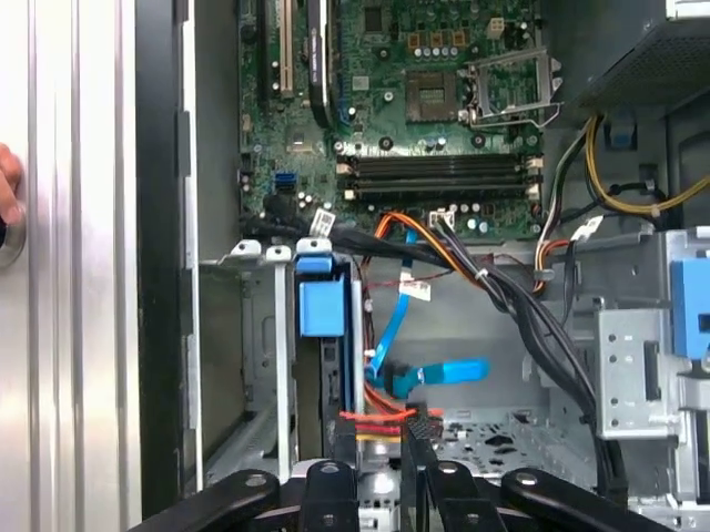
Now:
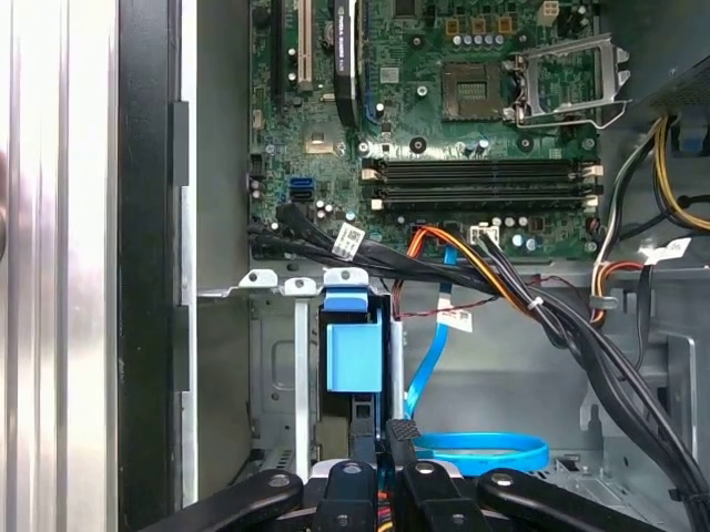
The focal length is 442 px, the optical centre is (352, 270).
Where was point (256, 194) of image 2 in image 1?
[246, 188]
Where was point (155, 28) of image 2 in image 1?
[163, 55]
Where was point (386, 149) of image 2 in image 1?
[358, 147]
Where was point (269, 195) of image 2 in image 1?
[257, 188]
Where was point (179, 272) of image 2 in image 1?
[183, 242]
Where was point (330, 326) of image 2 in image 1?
[301, 284]
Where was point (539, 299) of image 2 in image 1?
[484, 271]
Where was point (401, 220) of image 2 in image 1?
[371, 208]
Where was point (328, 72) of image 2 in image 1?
[307, 82]
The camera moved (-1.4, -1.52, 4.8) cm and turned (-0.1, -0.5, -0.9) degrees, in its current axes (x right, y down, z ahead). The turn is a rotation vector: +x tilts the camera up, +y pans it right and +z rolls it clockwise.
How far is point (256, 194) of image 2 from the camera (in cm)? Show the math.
Match in image 1: (246, 188)
Lens distortion: small
With the camera's turn undone = (246, 188) rotated by (0.1, 0.5, 0.9) degrees = (251, 186)
Parallax in y = 186 - 194 = -8 px, too small to triangulate
Estimated depth ≈ 30.2 cm
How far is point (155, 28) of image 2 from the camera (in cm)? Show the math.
Match in image 1: (163, 55)
Lens distortion: small
With the camera's turn undone = (163, 55) rotated by (0.1, 0.5, 0.9) degrees = (171, 52)
Parallax in y = 52 - 28 = 24 px
Pixels from centre = 52 - 270 = -218 px
Depth = (focal length × move down - pixels from centre × move ahead) / parallax = (442 × (-1.52) - (-218) × 4.8) / 24 = (-671.84 - (-1046.4)) / 24 = 374.56 / 24 = 15.6 cm
